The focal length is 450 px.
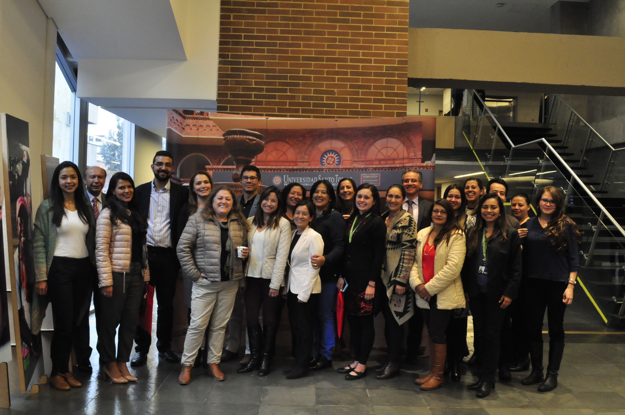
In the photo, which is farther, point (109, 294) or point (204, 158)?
point (204, 158)

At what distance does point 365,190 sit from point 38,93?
3.27 meters

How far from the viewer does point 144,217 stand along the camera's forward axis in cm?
376

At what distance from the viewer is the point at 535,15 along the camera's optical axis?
1080 cm

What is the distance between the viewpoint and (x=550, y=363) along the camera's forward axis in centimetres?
358

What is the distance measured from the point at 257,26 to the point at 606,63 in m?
4.78

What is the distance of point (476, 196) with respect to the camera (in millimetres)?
4008

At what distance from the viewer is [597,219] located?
5.93 m

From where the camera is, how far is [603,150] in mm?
8781

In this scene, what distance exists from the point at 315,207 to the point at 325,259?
536mm

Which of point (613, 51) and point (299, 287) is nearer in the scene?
point (299, 287)

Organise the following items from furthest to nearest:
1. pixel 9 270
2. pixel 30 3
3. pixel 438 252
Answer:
pixel 30 3, pixel 438 252, pixel 9 270

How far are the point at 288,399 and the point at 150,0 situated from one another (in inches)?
138

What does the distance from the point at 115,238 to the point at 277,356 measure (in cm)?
181

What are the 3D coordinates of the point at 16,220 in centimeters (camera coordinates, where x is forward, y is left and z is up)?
(296, 195, -8)

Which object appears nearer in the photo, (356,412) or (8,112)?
(356,412)

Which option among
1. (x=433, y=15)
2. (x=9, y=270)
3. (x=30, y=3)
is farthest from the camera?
(x=433, y=15)

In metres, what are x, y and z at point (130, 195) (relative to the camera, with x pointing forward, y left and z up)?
(3.51, 1.42, 0.10)

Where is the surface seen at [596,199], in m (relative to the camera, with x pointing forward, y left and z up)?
(6.04, -3.82, 0.10)

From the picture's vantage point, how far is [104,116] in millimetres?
6344

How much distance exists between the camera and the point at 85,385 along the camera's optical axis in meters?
3.39

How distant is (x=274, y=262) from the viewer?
3639mm

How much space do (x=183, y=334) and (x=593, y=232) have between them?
17.3 feet
